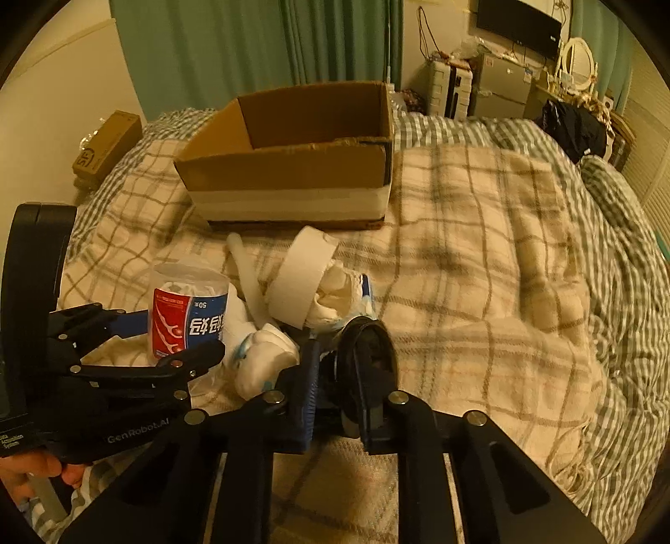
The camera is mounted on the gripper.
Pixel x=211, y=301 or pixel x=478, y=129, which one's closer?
pixel x=211, y=301

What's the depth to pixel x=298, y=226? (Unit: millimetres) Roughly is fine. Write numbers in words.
two hundred seventy-five millimetres

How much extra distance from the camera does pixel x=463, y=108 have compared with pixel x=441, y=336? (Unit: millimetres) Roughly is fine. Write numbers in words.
one thousand one hundred thirty-seven millimetres

